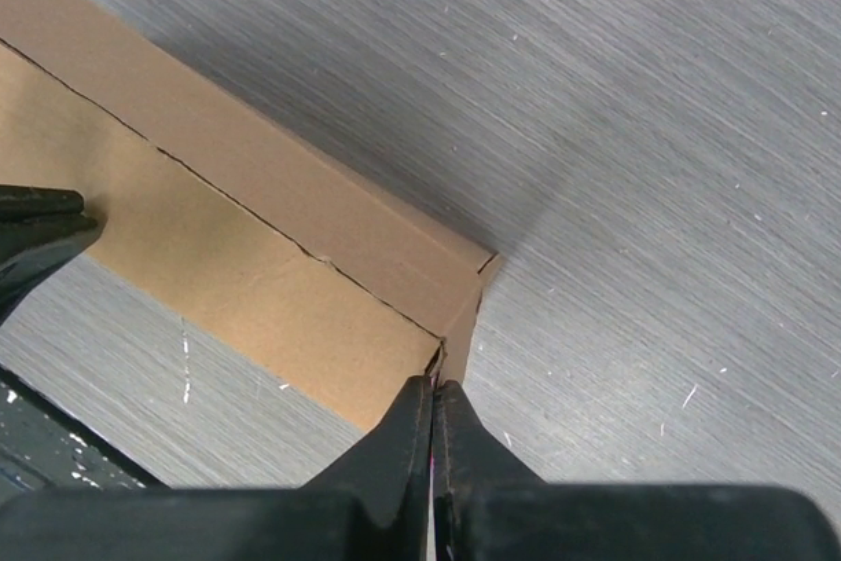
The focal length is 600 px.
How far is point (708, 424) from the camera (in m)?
0.363
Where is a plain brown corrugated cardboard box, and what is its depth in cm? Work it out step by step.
Location: (22, 88)
Opposite edges: (110, 266), (220, 90)
Span in the image = √((220 - 110)² + (266 - 90)²) = 208 px
True span ≈ 7.0 cm
Distance = focal length · true span / span in the image = 600 · 7.0 / 208 = 20.2 cm
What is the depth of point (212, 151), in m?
0.190
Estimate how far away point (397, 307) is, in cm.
18.7
